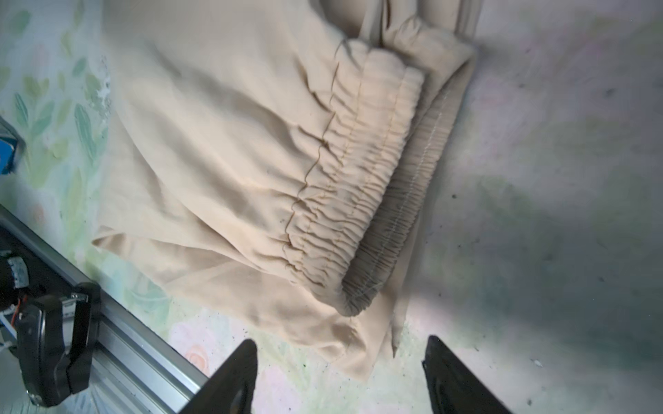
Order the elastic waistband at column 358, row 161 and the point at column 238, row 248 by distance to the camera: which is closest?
The elastic waistband at column 358, row 161 is nearer.

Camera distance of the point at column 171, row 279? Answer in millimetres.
The camera is 182 mm from the point at column 171, row 279.

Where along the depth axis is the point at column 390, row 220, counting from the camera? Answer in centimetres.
Somewhere near 13.7 cm.

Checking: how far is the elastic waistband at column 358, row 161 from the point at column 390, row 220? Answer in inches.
1.5 in

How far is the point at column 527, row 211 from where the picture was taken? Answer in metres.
The point at column 527, row 211 sits about 0.136 m away.

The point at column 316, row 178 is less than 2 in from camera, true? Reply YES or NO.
NO

